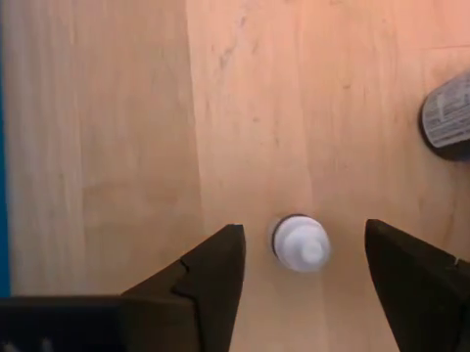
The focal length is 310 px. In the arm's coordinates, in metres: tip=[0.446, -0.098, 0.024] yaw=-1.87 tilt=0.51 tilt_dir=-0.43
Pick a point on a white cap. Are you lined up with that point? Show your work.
White cap: pixel (302, 242)
Where the gripper would land: (307, 230)
Error right in the picture ~ -0.003 m
Error up in the picture ~ -0.004 m
Picture right, in the arm's axes = (cos(yaw), sin(yaw)) = (cos(-1.87), sin(-1.87)) = (-0.295, -0.956)
Picture up, in the arm's axes = (-sin(yaw), cos(yaw)) = (0.956, -0.295)
Move = error right * picture right + error up * picture up = -0.003 * (-0.295, -0.956) + (-0.004) * (0.956, -0.295) = (-0.003, 0.004) m
Target = tip + move = (0.446, -0.098) + (-0.003, 0.004) = (0.443, -0.094) m
Length of the move = sqrt((-0.003)**2 + 0.004**2) = 0.005 m
Lined up (within 0.02 m)? 0.005 < 0.02, so yes
